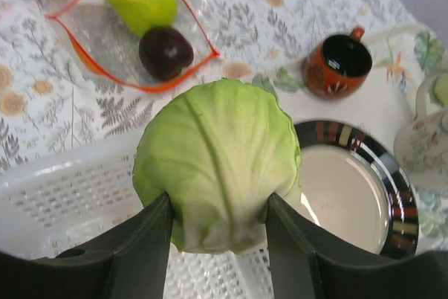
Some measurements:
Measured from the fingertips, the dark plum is 25 centimeters away.
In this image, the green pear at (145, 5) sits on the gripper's left.
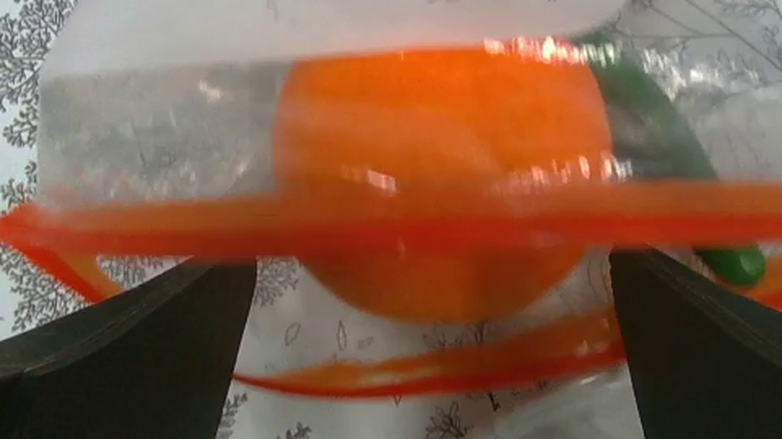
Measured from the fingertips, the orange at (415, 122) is 4 centimeters away.
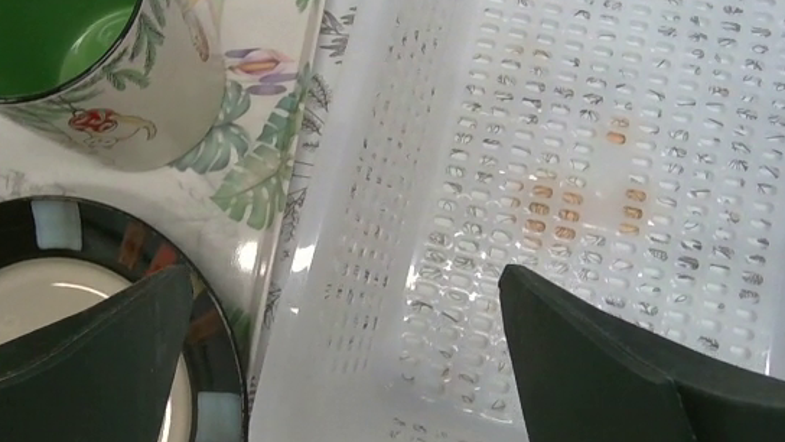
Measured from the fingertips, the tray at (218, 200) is 19 centimeters away.
